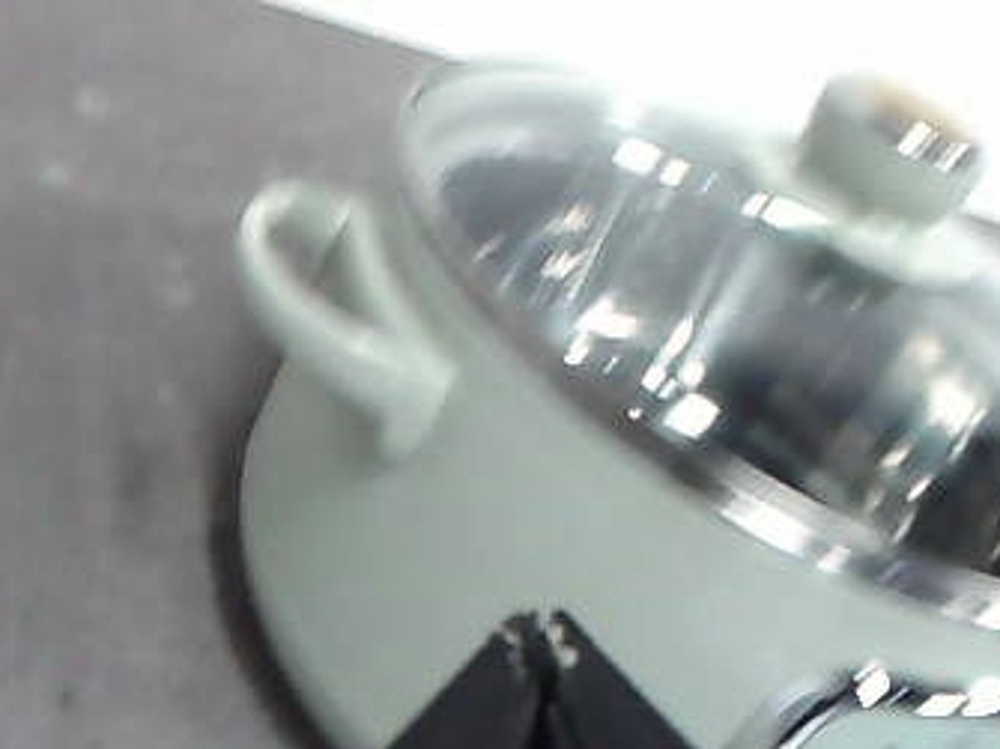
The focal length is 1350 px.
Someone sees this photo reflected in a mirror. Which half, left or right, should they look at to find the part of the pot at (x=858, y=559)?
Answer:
Left.
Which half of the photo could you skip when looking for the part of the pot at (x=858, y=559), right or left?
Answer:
Left.
